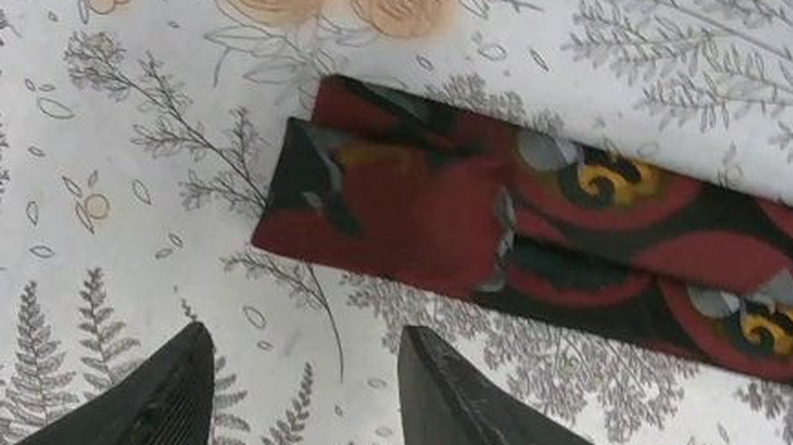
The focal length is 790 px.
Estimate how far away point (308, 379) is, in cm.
24.7
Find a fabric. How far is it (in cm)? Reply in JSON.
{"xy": [431, 196], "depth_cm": 23.4}
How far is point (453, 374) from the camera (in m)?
0.115
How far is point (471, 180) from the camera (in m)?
0.234
